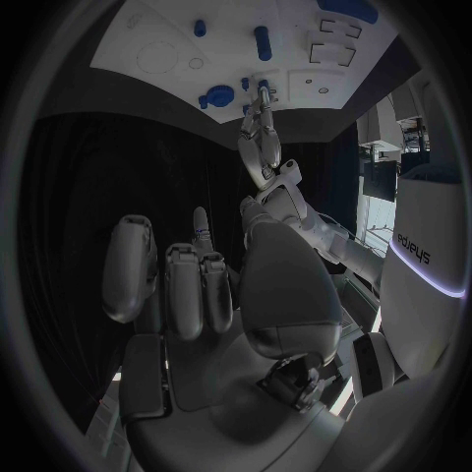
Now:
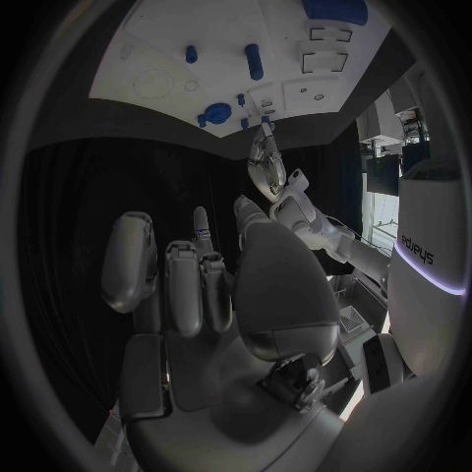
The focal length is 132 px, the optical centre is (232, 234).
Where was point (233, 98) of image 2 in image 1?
[237, 82]
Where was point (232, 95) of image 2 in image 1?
[236, 78]
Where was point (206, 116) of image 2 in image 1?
[208, 98]
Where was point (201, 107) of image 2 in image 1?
[203, 88]
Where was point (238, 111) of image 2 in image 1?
[241, 96]
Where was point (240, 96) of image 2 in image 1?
[244, 80]
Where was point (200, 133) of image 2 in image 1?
[200, 116]
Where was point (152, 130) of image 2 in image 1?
[152, 108]
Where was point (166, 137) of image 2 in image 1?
[165, 117]
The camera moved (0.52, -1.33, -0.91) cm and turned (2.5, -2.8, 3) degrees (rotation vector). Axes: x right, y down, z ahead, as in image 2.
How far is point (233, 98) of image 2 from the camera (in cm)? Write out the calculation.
Same point in image 1: (237, 82)
Lens distortion: too large to triangulate
Depth ≈ 22.0 cm
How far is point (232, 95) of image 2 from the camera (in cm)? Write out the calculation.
Same point in image 1: (236, 78)
Lens distortion: too large to triangulate
Depth ≈ 21.0 cm
